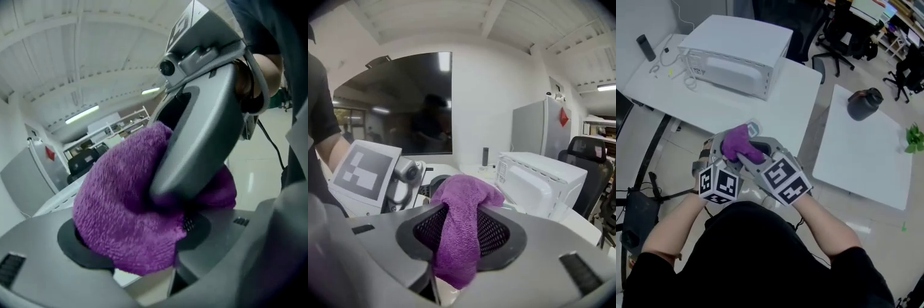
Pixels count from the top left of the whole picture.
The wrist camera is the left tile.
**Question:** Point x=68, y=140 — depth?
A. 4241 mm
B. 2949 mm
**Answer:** B

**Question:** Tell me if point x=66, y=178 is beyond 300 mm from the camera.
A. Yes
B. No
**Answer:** A

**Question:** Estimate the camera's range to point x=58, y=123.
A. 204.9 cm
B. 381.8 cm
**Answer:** A

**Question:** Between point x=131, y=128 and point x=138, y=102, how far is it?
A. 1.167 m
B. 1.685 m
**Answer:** B

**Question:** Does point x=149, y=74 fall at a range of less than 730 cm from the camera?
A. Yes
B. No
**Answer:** A

